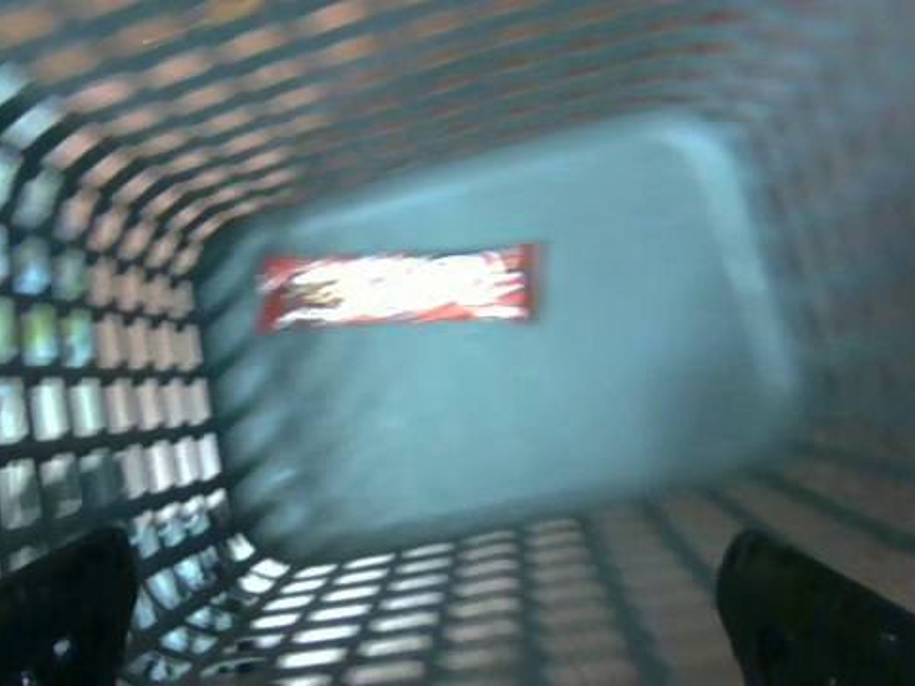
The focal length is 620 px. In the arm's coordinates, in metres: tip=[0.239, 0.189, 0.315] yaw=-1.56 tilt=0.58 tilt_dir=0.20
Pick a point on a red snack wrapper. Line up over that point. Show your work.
Red snack wrapper: pixel (326, 292)
Going straight down, the gripper lands at: (475, 450)
Offset right in the picture: about -0.099 m
Offset up in the picture: about 0.103 m
Picture right, in the arm's axes = (cos(yaw), sin(yaw)) = (cos(-1.56), sin(-1.56)) = (0.011, -1.000)
Picture up, in the arm's axes = (-sin(yaw), cos(yaw)) = (1.000, 0.011)
Move = offset right * picture right + offset up * picture up = -0.099 * (0.011, -1.000) + 0.103 * (1.000, 0.011) = (0.102, 0.100) m
Goal = tip + move = (0.239, 0.189) + (0.102, 0.100) = (0.341, 0.289) m
Distance to move = sqrt(0.102^2 + 0.100^2) = 0.143 m
Lined up before moving (within 0.02 m)? 0.143 >= 0.02, so no
